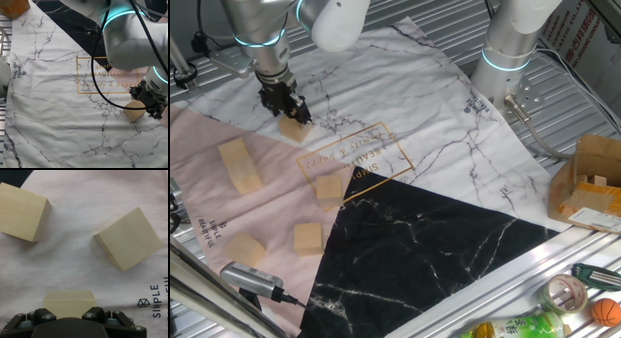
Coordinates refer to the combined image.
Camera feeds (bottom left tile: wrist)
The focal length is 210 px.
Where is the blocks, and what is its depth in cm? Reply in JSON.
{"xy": [19, 211], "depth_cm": 26.1}
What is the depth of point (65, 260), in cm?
32.1
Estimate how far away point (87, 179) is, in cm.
31.8
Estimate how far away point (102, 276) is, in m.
0.322
